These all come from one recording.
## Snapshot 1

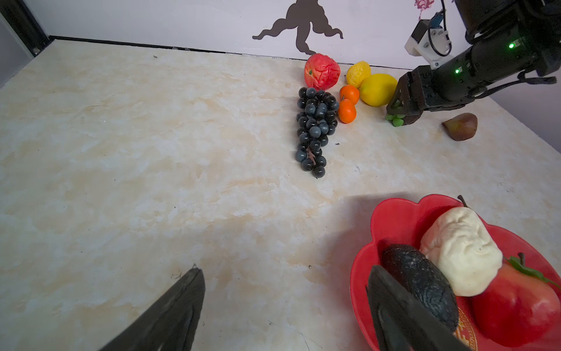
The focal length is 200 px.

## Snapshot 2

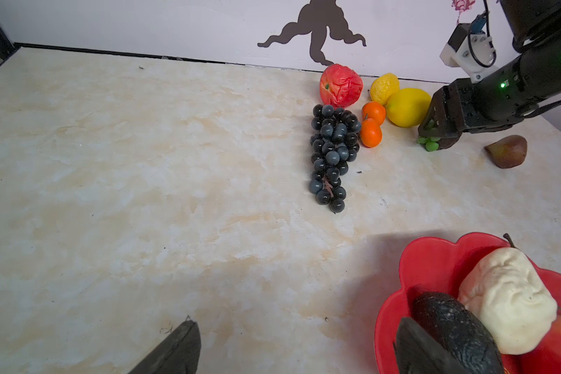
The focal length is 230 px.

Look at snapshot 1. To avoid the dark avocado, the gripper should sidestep left.
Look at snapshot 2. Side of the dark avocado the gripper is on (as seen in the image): left
